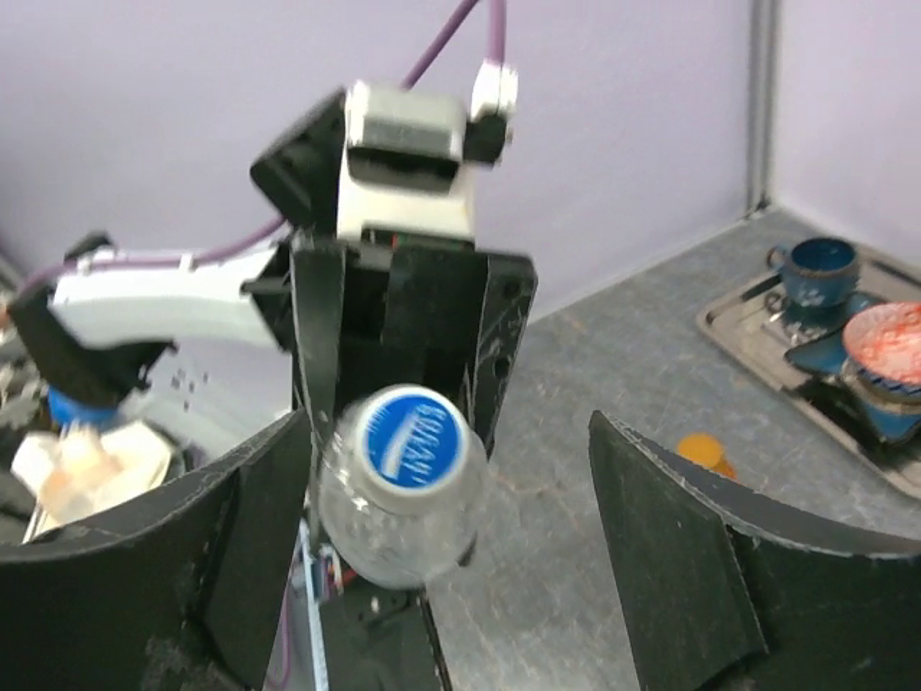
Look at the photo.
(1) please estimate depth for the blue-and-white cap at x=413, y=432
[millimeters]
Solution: About 145 millimeters from the camera.
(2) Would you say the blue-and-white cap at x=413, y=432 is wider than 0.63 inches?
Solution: yes
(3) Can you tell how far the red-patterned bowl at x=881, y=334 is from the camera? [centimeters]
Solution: 61.4 centimeters from the camera.
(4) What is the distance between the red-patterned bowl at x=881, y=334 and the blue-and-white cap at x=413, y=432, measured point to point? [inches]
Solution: Roughly 26.4 inches.
